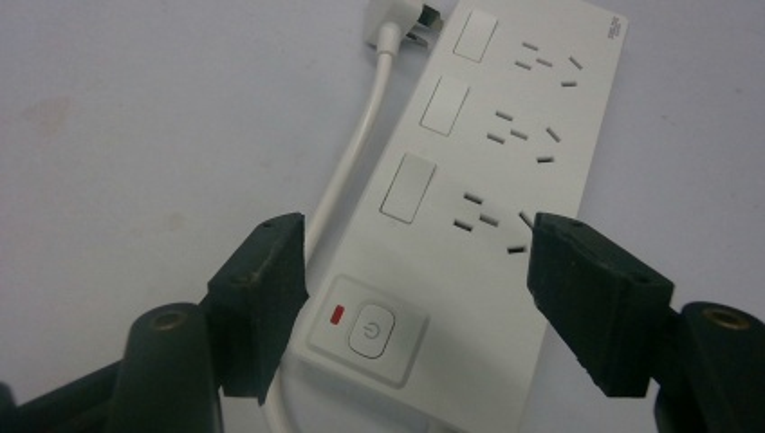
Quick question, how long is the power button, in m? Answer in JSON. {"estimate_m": 0.018}
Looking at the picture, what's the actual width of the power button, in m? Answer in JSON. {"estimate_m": 0.012}
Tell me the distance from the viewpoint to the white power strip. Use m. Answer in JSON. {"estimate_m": 0.143}
